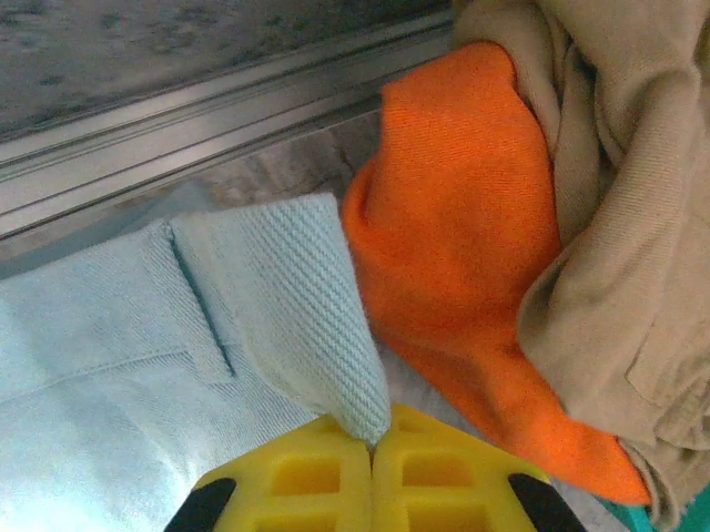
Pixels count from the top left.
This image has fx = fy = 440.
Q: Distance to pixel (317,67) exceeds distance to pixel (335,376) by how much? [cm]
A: 21.6 cm
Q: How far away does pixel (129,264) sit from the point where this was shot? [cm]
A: 17.8 cm
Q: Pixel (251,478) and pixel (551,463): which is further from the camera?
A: pixel (551,463)
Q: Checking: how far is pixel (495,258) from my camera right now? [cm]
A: 19.2 cm
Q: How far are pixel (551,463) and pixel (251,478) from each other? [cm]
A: 21.9 cm
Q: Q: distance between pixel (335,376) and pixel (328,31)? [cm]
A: 27.5 cm
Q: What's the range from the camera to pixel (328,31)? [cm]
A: 28.7 cm
